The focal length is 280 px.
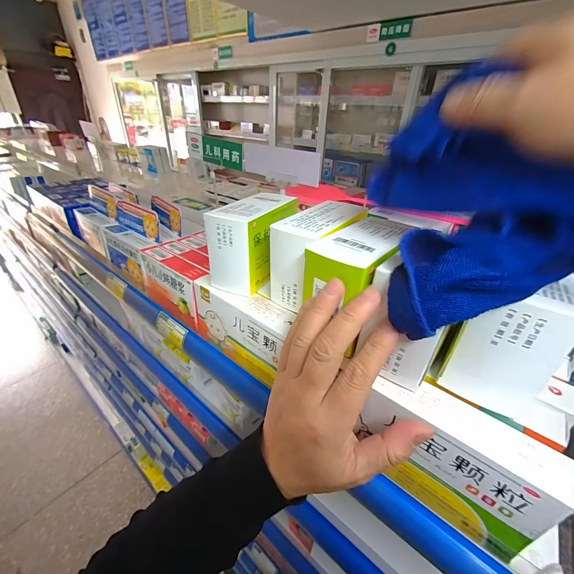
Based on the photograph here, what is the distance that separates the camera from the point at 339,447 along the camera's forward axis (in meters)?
0.19

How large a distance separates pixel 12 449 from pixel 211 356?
171.4cm

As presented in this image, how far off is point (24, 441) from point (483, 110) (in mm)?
2080

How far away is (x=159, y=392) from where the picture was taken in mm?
699

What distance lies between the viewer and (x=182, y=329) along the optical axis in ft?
1.33

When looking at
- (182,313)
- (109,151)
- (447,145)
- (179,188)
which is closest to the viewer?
(447,145)

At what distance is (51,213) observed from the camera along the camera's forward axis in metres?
0.84

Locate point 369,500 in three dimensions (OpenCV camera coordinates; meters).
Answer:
(0.075, 0.195, 0.257)

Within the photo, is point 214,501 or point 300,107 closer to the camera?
point 214,501

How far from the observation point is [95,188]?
1.854 feet

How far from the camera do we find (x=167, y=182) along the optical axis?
4.660 ft

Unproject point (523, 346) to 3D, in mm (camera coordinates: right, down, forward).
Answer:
(149, 37, 177)

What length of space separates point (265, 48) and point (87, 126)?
1.16 m

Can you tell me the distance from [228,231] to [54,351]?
7.419 ft

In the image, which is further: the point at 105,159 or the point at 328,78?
the point at 105,159

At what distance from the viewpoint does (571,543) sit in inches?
52.29

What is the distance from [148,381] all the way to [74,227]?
408mm

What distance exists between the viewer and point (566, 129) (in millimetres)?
137

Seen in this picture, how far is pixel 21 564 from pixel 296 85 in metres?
2.60

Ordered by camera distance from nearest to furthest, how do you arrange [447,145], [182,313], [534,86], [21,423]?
[534,86], [447,145], [182,313], [21,423]

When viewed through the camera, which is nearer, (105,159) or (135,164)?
(135,164)

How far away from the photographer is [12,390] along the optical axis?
1.69 m

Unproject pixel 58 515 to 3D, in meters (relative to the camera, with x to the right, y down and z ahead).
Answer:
(-0.999, 0.999, 1.233)
